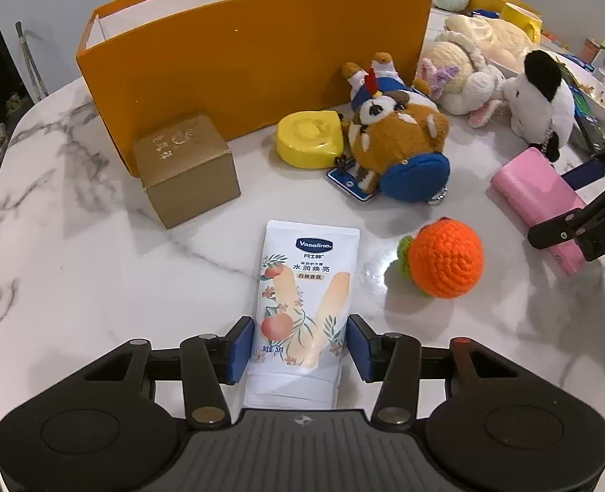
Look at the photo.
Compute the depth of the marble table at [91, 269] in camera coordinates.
18.7 cm.
